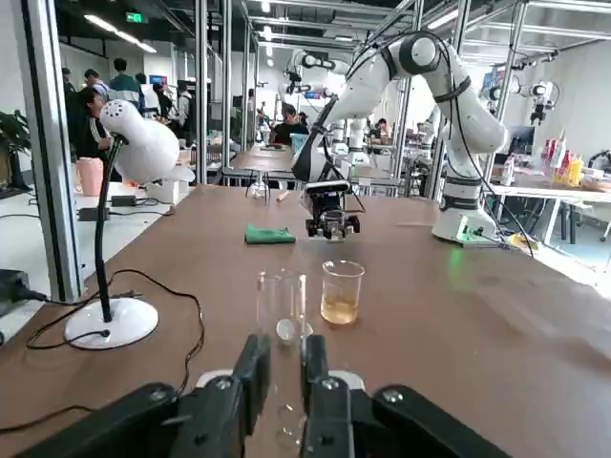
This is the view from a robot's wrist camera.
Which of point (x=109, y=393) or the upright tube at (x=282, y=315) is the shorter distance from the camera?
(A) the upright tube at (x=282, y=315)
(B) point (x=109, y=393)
(A) the upright tube at (x=282, y=315)
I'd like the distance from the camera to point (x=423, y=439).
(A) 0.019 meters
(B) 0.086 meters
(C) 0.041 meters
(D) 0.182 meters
(B) 0.086 meters
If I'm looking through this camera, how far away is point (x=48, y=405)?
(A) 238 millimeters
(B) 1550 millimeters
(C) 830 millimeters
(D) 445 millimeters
(D) 445 millimeters
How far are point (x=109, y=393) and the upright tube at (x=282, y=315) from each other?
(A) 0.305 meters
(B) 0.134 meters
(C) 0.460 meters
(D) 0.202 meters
(C) 0.460 meters
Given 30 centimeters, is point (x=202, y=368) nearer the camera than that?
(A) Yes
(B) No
(B) No
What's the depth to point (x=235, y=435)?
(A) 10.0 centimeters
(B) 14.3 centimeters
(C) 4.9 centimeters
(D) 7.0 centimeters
(A) 10.0 centimeters
